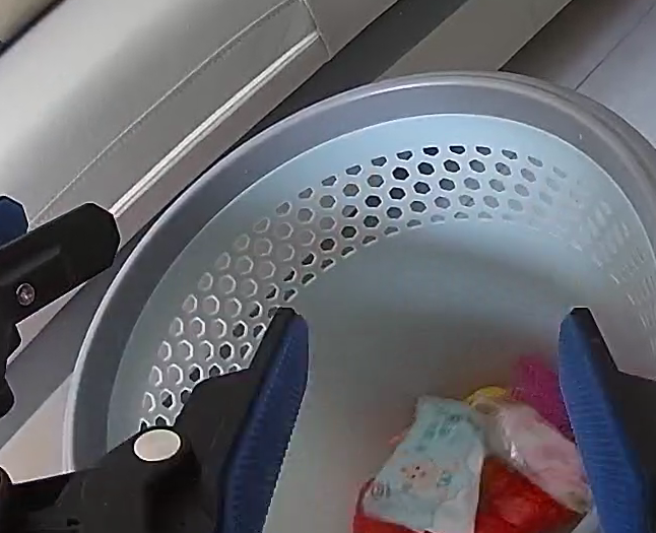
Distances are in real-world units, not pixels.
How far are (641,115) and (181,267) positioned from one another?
27.45 inches

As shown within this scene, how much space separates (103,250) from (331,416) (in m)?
0.264

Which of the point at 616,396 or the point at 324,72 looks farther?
the point at 324,72

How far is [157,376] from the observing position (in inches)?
11.87

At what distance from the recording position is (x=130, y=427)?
0.274 m

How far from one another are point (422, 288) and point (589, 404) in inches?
10.82

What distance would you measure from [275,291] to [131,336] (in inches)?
3.60

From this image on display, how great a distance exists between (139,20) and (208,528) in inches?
19.76

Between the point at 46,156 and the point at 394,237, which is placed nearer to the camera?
the point at 394,237

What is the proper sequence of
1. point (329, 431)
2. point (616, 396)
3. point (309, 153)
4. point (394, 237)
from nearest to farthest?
point (616, 396), point (309, 153), point (394, 237), point (329, 431)

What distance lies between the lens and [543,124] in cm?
23.4

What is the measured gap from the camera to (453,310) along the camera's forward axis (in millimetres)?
378

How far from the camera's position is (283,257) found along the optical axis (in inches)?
13.58

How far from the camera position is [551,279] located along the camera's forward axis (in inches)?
12.60

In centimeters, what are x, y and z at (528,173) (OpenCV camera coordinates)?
(9.0, -4.2, 27.0)

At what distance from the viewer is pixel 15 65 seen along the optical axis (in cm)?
69.2

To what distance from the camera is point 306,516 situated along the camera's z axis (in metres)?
0.367

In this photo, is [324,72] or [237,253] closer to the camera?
[237,253]

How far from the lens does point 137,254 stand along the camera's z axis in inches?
11.79

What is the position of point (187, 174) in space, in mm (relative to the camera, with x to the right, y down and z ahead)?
(-122, -77, 525)

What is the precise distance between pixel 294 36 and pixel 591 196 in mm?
362

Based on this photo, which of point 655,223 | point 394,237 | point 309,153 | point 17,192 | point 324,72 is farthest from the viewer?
point 324,72

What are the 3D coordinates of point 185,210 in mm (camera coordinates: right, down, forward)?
(-73, -27, 310)
